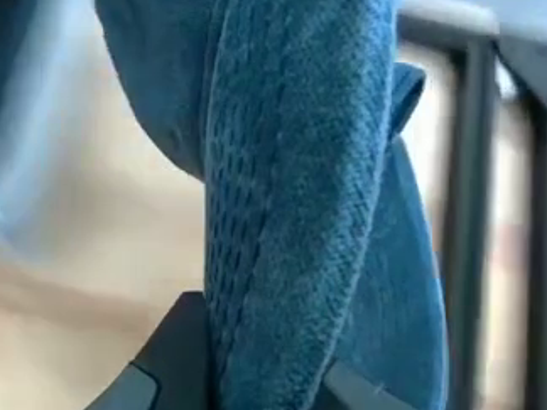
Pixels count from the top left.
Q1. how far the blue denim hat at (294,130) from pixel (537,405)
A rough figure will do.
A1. 315 mm.

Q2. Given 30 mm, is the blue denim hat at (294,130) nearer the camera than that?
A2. No.

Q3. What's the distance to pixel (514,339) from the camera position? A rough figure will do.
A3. 344 mm.

